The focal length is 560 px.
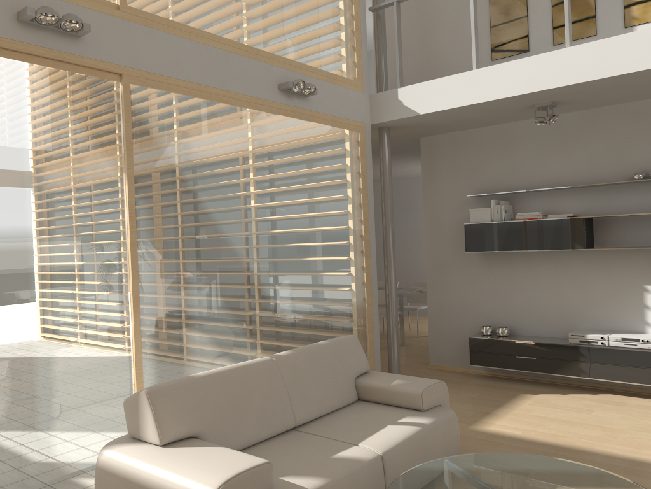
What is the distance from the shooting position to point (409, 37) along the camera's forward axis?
6.67m

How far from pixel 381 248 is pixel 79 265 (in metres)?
8.60

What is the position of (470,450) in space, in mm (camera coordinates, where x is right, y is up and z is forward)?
(1037, -1468, 4023)

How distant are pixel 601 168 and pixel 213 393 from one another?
4302 mm

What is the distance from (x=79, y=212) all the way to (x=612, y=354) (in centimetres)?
459

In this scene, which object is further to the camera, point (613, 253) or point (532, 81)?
point (613, 253)

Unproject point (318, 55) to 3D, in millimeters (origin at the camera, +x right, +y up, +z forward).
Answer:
(-66, 1717, 5117)

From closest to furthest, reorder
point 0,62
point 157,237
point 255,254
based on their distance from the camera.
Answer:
1. point 0,62
2. point 157,237
3. point 255,254

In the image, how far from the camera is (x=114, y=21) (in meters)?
3.55

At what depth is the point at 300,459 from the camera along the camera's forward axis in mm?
2876

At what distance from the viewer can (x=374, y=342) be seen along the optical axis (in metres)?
5.68

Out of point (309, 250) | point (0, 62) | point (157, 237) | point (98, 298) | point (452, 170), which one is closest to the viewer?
point (0, 62)

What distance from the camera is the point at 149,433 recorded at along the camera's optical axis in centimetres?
275

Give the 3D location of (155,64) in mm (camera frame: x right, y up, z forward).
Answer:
(-1138, 1202, 3774)

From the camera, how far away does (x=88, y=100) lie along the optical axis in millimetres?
3426

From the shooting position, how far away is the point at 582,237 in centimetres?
524

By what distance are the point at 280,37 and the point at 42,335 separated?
9.82 ft

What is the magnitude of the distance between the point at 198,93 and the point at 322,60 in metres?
1.54

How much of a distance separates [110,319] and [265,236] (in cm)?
144

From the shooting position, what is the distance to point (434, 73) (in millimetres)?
6478

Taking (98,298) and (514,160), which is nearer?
(98,298)

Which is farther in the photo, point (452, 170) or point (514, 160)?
point (452, 170)

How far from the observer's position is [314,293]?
4976mm
